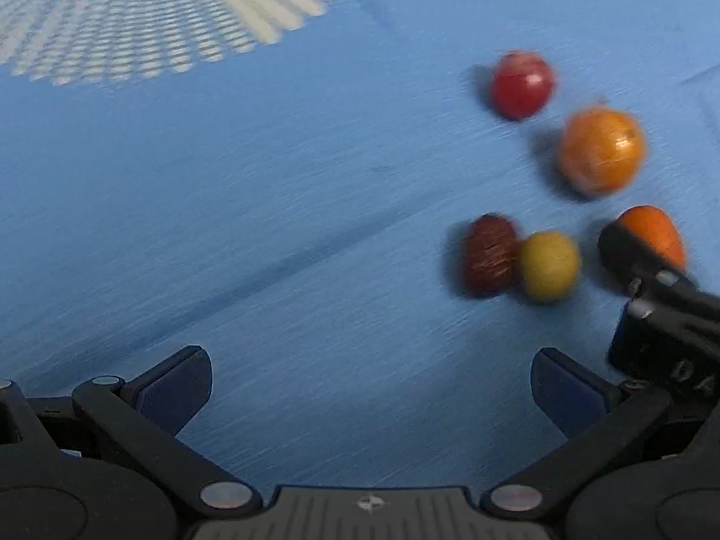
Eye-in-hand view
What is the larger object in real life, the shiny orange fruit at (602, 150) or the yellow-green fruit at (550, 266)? the shiny orange fruit
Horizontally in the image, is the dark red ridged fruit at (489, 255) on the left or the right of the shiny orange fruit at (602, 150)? left
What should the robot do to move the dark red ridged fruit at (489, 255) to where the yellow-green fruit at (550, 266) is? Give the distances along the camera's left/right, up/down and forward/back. 2.2cm right, 0.4cm down and 0.7cm back
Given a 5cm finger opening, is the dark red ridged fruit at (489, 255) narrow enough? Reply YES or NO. YES
